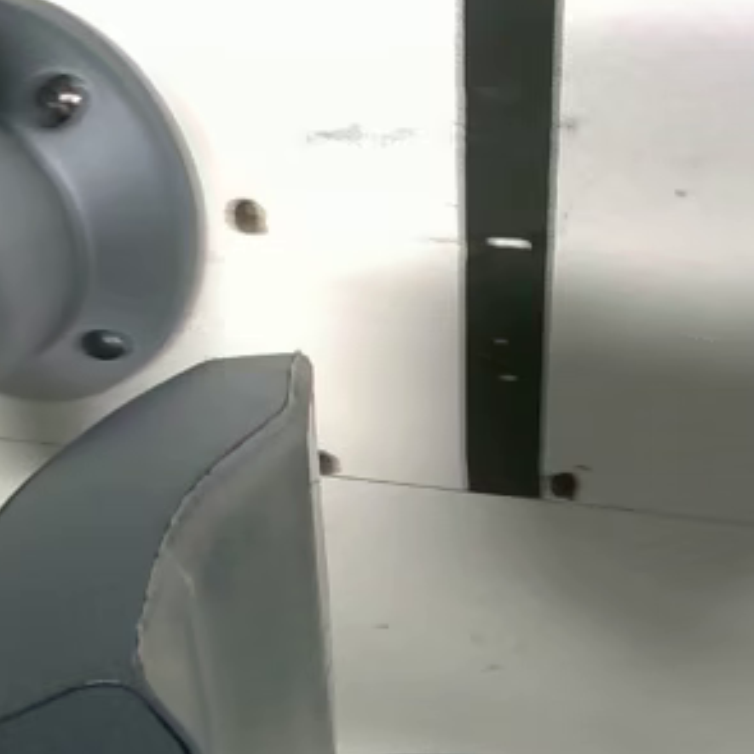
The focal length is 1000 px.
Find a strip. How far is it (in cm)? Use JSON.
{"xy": [509, 175], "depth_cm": 21.7}
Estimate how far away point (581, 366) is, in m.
0.235
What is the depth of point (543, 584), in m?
0.271
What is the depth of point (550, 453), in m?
0.250
